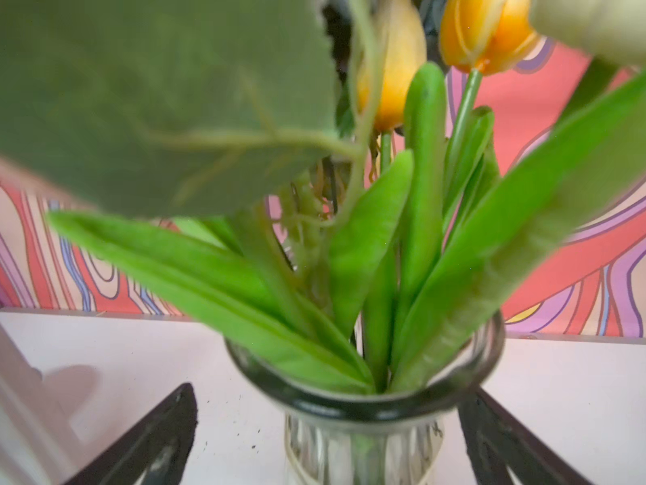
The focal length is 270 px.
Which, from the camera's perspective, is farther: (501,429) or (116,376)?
(116,376)

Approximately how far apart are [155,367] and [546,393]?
1.562 ft

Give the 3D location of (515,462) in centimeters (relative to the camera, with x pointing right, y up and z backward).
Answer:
(4.8, -5.1, -6.6)

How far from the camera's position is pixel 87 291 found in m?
0.501

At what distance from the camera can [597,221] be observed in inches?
13.12

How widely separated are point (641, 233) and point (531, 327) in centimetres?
16.8

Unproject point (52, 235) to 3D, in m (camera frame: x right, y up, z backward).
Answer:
(-0.459, 0.012, -0.471)

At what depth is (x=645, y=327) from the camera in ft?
1.200

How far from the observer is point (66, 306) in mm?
522

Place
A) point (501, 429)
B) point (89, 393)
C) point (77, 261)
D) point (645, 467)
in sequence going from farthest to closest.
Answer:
point (77, 261) > point (89, 393) > point (645, 467) > point (501, 429)

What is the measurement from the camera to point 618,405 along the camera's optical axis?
276 millimetres

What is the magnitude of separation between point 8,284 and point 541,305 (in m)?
0.915

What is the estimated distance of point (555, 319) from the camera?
38.2 centimetres

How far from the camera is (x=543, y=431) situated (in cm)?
26.0

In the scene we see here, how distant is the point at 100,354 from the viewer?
392mm

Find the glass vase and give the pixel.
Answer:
(365,423)

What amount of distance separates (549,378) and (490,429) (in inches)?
13.17

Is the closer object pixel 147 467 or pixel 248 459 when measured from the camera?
pixel 147 467
